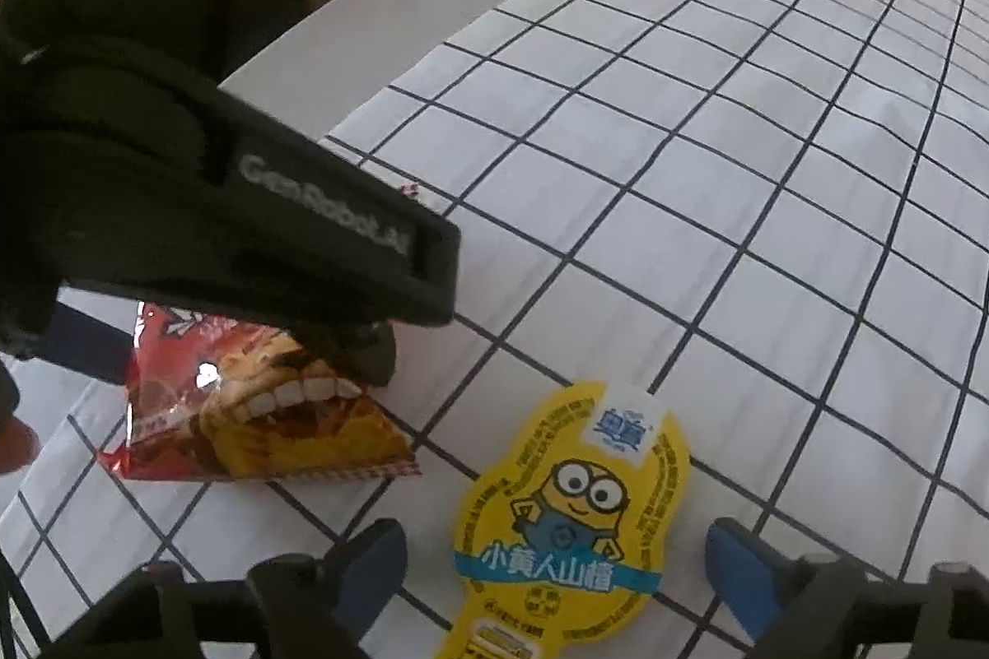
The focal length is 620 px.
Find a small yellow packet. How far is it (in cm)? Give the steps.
Position in the image: (561, 531)
Edges: (455, 531), (657, 586)
Span in pixels = √((657 − 455)² + (586 − 531)²) = 209 px
Physical span ≈ 5.3 cm
Distance = focal length × physical span / span in pixels = 620 × 5.3 / 209 = 15.7 cm
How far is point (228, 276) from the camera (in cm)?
8.8
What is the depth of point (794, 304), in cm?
19.4
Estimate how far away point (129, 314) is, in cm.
19.4
